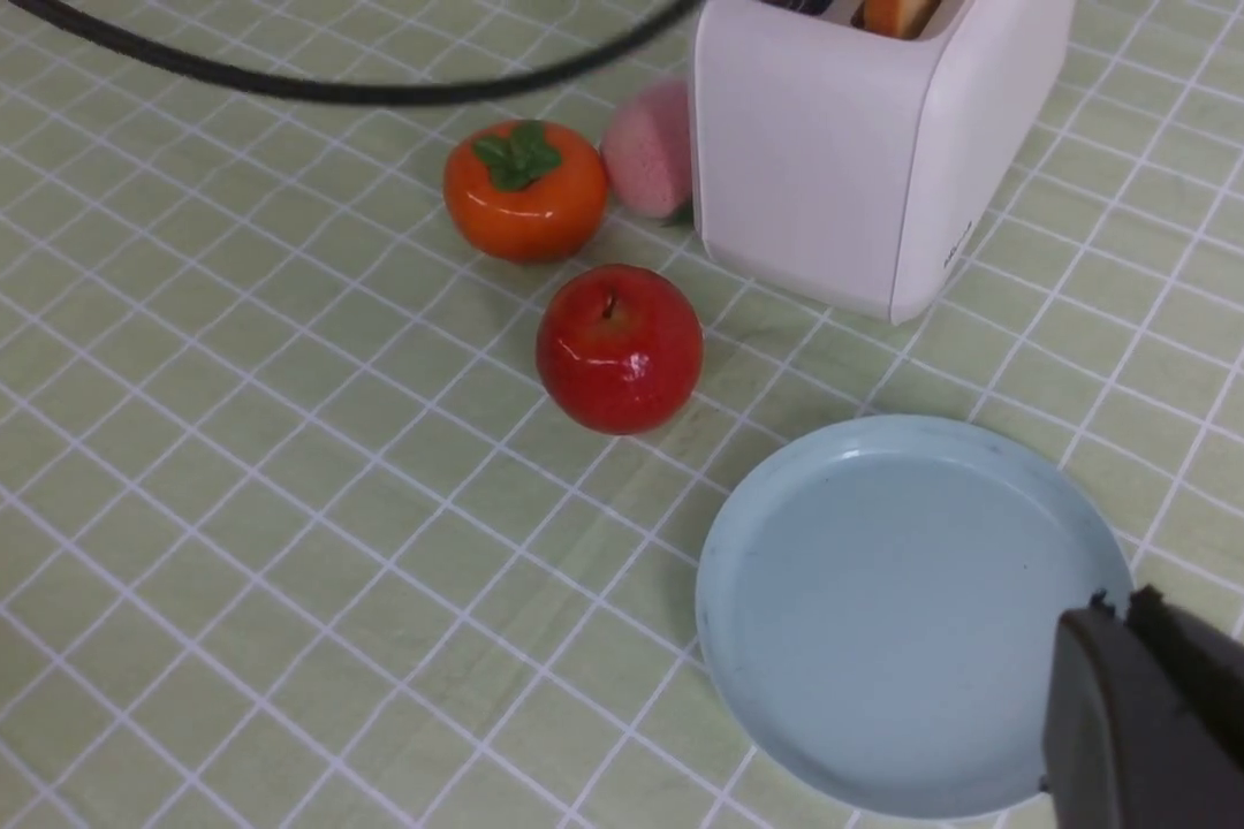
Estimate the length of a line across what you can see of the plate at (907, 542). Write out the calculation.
Actual size ≈ 18.4 cm
Edge pixels: (815, 788), (981, 429)
Size in the image = √((981 − 815)² + (788 − 429)²) = 396 px
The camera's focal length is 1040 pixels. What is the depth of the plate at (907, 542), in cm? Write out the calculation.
Depth = focal length × actual size ÷ size in the image = 1040 × 18.4 ÷ 396 = 48.3 cm
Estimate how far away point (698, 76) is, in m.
0.469
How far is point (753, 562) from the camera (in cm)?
48.6
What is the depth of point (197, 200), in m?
0.672
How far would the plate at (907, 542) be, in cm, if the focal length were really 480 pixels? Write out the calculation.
Depth = focal length × actual size ÷ size in the image = 480 × 18.4 ÷ 396 = 22.3 cm
